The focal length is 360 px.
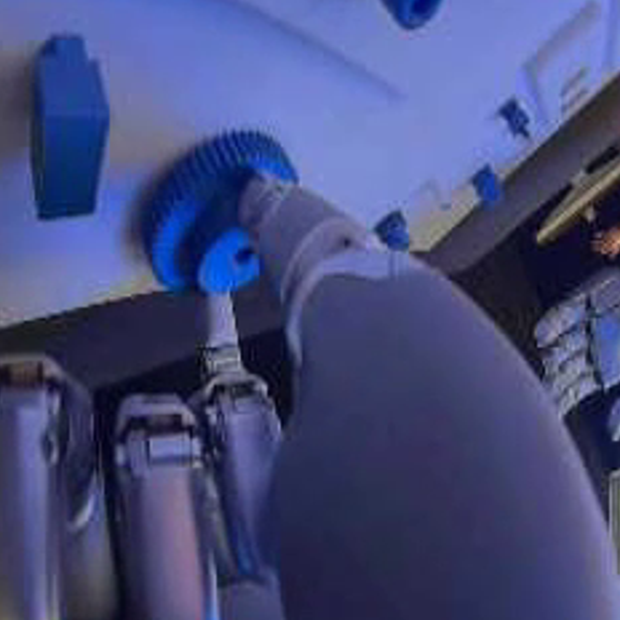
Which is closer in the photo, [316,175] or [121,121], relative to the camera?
[121,121]

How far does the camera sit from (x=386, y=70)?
0.361ft

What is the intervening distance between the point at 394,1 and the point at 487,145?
20.4 cm

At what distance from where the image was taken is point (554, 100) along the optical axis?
200 millimetres

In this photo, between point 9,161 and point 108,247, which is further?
point 108,247

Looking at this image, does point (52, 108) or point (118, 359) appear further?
point (118, 359)

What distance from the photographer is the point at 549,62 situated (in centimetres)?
15.6

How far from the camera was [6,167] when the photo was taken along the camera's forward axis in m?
0.070

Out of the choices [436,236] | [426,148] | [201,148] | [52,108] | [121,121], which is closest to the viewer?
[52,108]

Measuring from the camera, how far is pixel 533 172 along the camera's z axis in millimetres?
366

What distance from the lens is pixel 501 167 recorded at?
289 millimetres

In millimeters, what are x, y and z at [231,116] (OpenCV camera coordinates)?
(-24, -48, 106)

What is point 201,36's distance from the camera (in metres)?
0.078

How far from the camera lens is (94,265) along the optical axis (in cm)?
12.2

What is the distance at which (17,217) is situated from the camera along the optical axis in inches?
3.28

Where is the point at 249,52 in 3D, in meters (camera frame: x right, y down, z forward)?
(-0.016, -0.057, 0.090)

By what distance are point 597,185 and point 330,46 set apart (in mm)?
1703

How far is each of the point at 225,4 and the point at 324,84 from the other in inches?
1.87

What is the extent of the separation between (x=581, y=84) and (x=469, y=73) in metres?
0.136

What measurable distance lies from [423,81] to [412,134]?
4.7cm

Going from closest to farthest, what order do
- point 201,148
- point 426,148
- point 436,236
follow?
point 201,148 → point 426,148 → point 436,236

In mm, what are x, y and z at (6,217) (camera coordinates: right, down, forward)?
(-86, -23, 81)

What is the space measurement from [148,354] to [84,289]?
0.323ft
